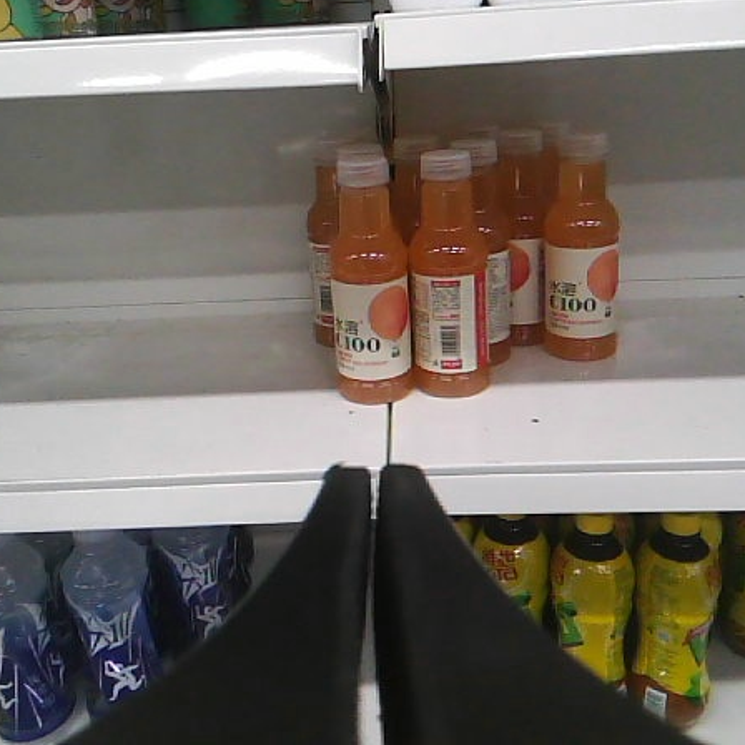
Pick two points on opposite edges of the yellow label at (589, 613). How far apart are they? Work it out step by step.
True span ≈ 5.8 cm
Edges: (555, 610), (628, 617)
Span in pixels = √((628 - 555)² + (617 - 610)²) = 73 px
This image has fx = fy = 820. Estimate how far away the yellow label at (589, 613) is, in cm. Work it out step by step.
Distance from the camera = focal length · true span / span in pixels = 820 · 5.8 / 73 = 65.2 cm
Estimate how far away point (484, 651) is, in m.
0.072
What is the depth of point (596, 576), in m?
0.665
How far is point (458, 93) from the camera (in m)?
0.821
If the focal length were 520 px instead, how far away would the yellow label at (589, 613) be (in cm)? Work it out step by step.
Distance from the camera = focal length · true span / span in pixels = 520 · 5.8 / 73 = 41.3 cm
